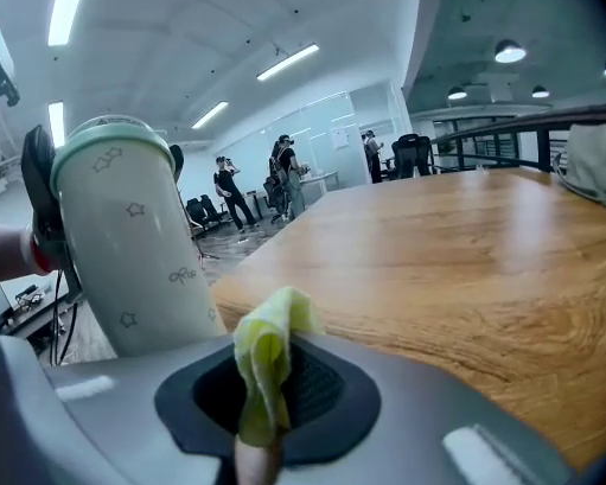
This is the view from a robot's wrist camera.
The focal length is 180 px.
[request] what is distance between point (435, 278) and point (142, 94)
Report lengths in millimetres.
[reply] 4893 millimetres
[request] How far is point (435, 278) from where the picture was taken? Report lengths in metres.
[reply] 0.173 metres
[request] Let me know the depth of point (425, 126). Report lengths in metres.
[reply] 4.805 metres
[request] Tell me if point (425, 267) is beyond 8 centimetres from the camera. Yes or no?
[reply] yes
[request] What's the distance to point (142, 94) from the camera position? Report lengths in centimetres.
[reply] 208.7 centimetres
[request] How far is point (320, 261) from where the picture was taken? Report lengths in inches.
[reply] 10.7 inches
